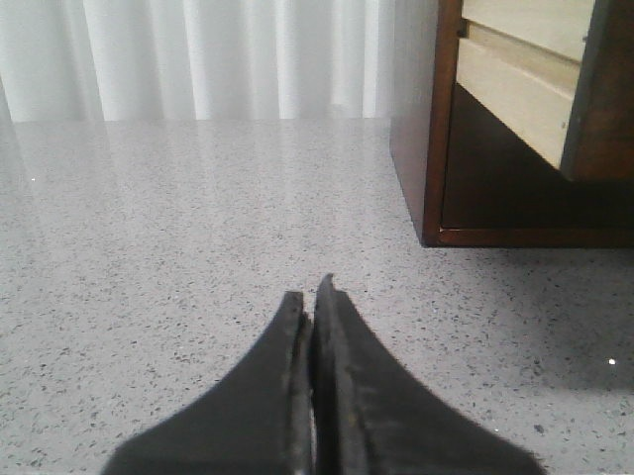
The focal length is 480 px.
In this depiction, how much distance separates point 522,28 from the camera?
0.659 feet

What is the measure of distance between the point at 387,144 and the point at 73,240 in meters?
0.374

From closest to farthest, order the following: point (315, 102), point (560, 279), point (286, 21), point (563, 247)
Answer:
point (560, 279), point (563, 247), point (286, 21), point (315, 102)

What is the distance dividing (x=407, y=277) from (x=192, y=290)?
134mm

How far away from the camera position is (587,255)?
32.8cm

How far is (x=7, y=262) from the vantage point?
340mm

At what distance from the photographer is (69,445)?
195 millimetres

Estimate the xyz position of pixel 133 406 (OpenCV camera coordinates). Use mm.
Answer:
(-81, 83, 214)

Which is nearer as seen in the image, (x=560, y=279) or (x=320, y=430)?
(x=320, y=430)

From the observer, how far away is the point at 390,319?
10.54 inches

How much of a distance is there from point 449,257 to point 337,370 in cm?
26.0

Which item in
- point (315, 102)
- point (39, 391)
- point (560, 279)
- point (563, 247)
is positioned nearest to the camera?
point (39, 391)

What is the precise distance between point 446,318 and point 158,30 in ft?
2.057

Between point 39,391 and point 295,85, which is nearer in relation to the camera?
point 39,391

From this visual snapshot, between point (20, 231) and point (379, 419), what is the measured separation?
0.405 metres

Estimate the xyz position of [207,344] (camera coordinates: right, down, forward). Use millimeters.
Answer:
(-57, 67, 251)

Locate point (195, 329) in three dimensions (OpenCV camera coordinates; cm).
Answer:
(-6.6, 6.2, 26.4)

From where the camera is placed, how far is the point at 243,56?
0.722 m

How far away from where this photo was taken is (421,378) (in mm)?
226

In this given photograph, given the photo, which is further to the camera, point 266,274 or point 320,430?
point 266,274

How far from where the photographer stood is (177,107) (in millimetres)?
756

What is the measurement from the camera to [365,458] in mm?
61

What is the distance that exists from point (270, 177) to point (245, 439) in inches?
17.44
